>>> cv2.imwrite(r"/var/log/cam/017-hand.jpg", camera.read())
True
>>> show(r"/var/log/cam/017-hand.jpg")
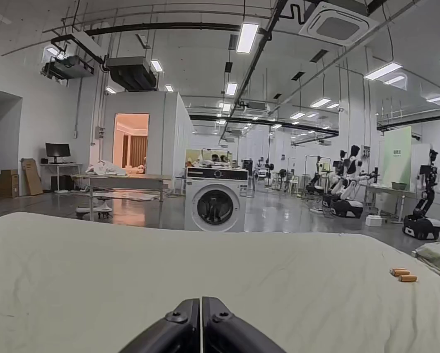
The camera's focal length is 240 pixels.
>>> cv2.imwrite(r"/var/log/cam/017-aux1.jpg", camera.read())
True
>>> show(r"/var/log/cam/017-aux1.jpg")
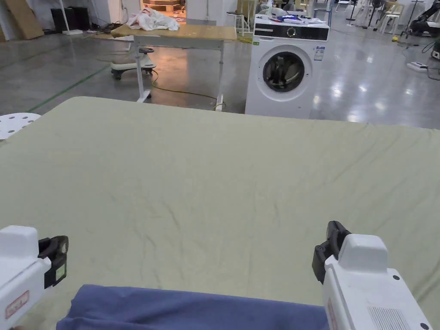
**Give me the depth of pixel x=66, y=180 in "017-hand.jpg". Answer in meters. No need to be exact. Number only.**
5.2

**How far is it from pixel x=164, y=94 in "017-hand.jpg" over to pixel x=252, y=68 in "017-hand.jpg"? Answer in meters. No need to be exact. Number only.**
2.7

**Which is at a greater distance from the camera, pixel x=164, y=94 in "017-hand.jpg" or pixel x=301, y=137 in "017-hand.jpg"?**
pixel x=301, y=137 in "017-hand.jpg"

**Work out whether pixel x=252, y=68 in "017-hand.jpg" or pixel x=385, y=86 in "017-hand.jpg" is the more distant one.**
pixel x=385, y=86 in "017-hand.jpg"

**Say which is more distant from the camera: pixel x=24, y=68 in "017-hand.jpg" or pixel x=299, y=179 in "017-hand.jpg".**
pixel x=299, y=179 in "017-hand.jpg"

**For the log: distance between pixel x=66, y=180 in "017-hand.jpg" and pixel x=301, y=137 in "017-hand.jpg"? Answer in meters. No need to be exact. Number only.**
7.8

